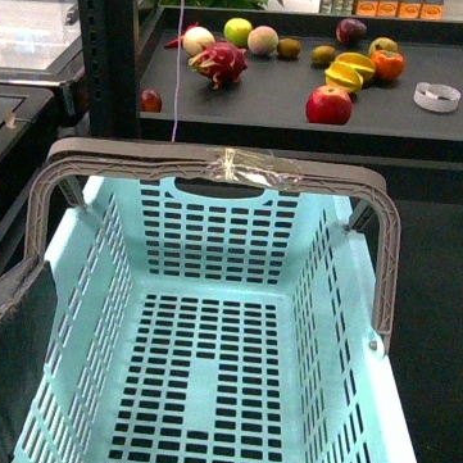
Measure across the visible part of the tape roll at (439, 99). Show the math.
Actual size: about 10.4 cm
Opposite edges: (414, 95), (459, 101)
Size in the image = sqrt((459 - 414)^2 + (101 - 95)^2) = 45 px
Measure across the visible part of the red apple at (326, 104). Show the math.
Actual size: about 9.4 cm
Opposite edges: (307, 103), (352, 106)
Size in the image = sqrt((352 - 307)^2 + (106 - 103)^2) = 45 px
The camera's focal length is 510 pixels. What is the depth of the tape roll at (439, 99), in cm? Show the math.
Depth = focal length * actual size / size in the image = 510 * 10.4 / 45 = 117.9 cm
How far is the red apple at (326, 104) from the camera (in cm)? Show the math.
Depth = focal length * actual size / size in the image = 510 * 9.4 / 45 = 106.5 cm
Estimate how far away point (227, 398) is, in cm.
56.5
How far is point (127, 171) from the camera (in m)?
0.392
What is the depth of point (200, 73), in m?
1.234
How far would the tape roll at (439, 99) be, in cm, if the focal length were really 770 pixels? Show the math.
Depth = focal length * actual size / size in the image = 770 * 10.4 / 45 = 178.0 cm
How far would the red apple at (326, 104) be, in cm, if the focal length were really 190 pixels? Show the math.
Depth = focal length * actual size / size in the image = 190 * 9.4 / 45 = 39.7 cm
